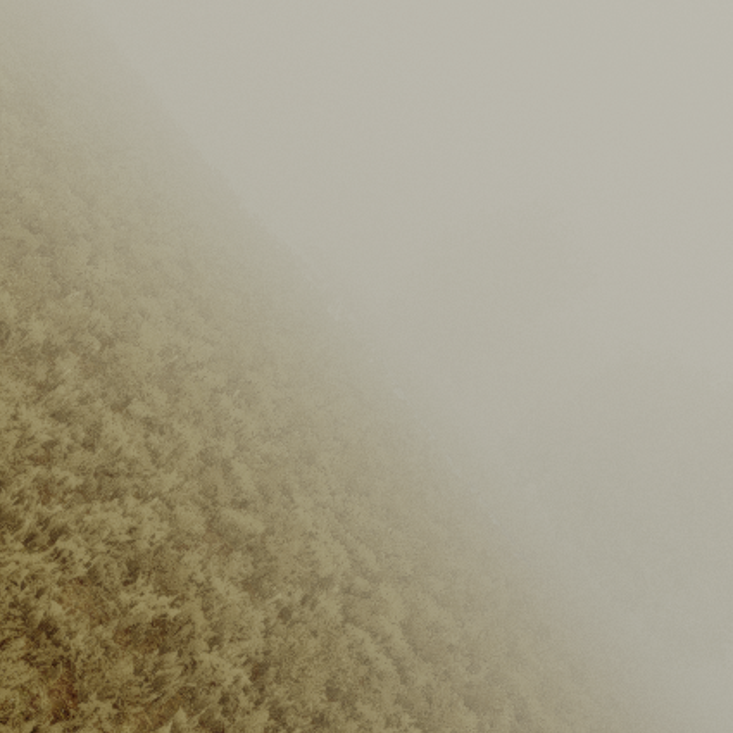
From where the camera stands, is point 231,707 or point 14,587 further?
point 231,707

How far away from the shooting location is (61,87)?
1669cm

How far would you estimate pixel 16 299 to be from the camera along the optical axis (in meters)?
6.74

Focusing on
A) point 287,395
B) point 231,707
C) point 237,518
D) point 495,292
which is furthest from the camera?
point 495,292

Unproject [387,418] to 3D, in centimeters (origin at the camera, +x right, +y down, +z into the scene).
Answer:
(74, 226, 2353)

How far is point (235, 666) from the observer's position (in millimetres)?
5715

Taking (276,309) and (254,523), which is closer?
(254,523)

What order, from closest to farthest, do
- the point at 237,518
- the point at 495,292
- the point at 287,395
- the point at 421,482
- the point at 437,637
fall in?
the point at 237,518
the point at 437,637
the point at 287,395
the point at 421,482
the point at 495,292

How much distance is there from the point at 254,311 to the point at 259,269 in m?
5.42

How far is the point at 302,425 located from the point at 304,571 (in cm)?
509

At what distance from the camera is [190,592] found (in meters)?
5.42

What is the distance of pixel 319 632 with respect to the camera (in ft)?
24.1

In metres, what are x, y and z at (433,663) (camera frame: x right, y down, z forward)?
(1.18, 5.45, 10.02)

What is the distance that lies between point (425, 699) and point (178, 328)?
8.33 meters

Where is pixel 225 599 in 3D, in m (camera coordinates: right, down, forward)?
(-1.64, 2.68, 6.02)

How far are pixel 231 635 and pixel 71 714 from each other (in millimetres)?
2088

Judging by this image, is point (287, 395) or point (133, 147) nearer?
point (287, 395)

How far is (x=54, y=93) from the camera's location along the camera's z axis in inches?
625

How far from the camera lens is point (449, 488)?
23.6 meters
